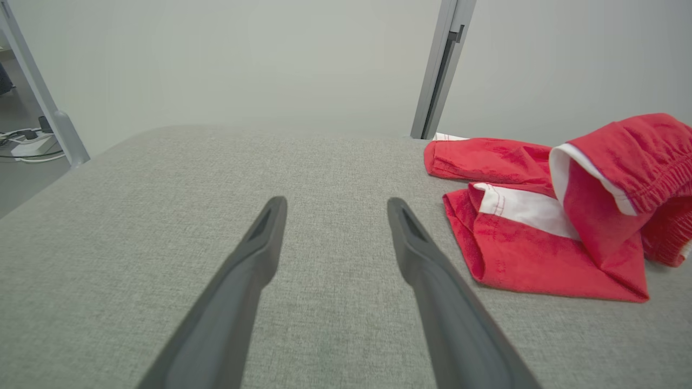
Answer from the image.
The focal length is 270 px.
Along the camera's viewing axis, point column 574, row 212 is 20.4 cm out.
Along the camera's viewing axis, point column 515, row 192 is 22.4 cm out.
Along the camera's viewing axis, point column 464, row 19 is 53.9 cm out.
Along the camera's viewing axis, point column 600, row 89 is 59.0 cm out.
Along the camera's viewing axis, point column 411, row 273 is 8.0 cm out.
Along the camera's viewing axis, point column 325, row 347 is 15.2 cm out.
